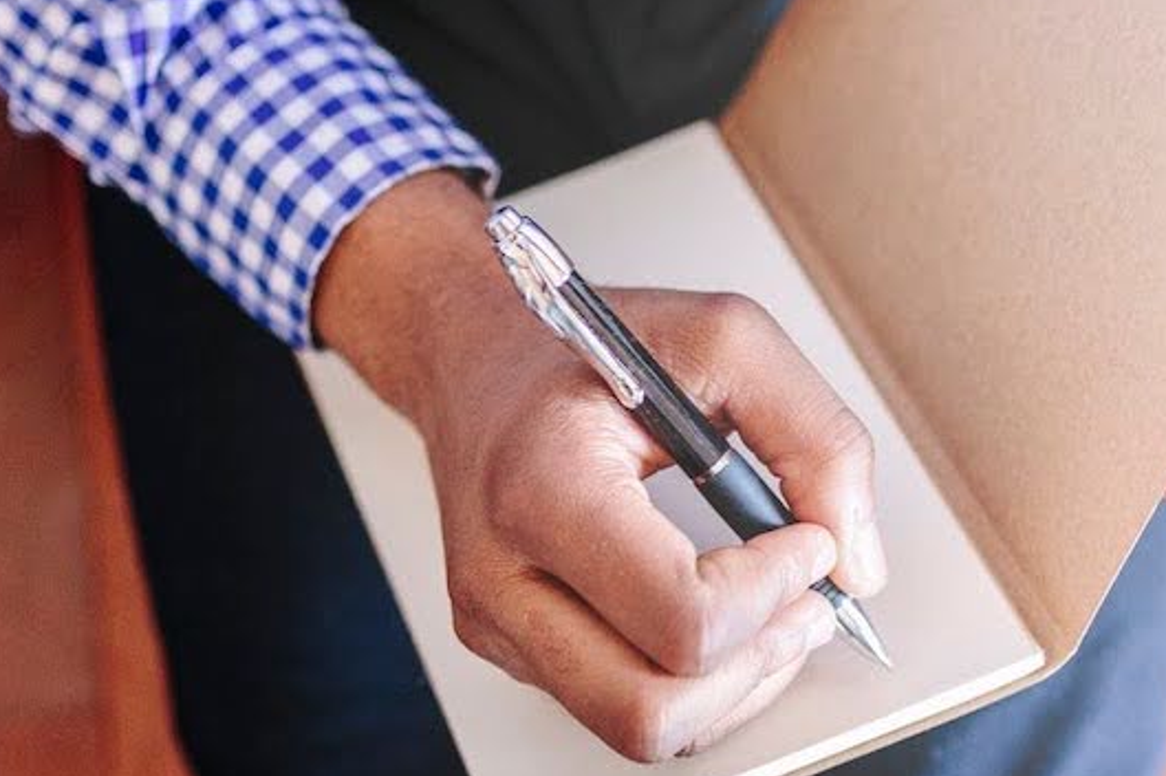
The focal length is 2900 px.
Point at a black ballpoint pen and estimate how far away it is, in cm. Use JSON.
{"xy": [657, 395], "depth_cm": 52.0}
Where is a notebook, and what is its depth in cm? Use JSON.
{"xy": [933, 289], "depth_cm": 55.7}
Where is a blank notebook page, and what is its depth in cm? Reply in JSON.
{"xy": [834, 695], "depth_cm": 53.6}
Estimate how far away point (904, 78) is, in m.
0.562
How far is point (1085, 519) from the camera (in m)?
0.520
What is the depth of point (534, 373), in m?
0.539
